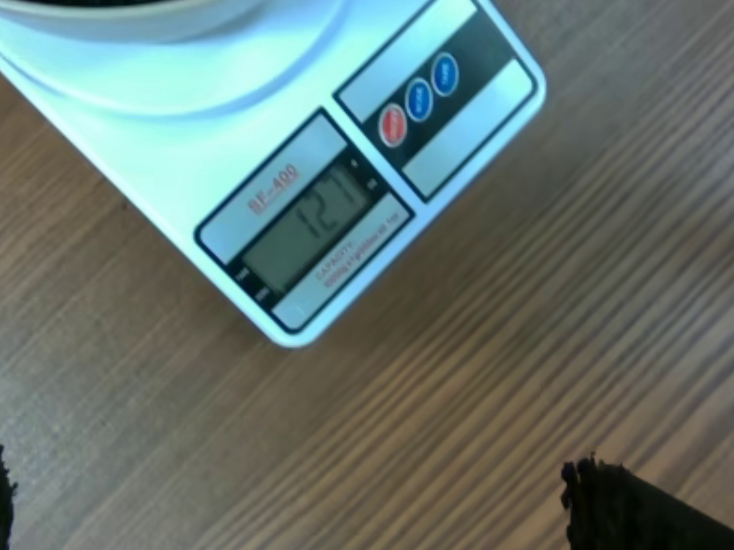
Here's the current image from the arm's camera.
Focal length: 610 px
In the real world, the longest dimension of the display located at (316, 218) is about 5.1 cm.
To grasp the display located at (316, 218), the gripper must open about 2.0 cm.
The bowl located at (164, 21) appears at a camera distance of 14.2 cm.
